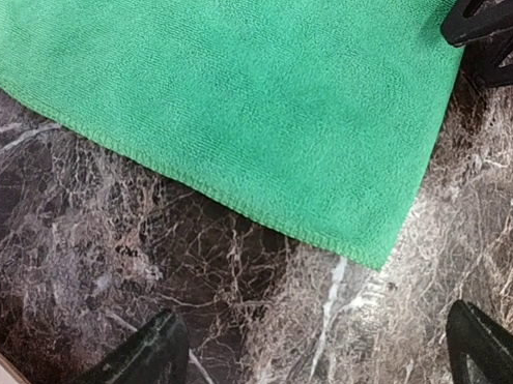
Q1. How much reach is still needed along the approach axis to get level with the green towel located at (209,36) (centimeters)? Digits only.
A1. 10.1

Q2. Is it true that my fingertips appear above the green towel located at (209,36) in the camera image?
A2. no

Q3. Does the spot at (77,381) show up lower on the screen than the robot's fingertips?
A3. yes

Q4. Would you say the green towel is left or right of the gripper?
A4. left

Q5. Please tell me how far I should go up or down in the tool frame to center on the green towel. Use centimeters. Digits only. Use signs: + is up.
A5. +6.8

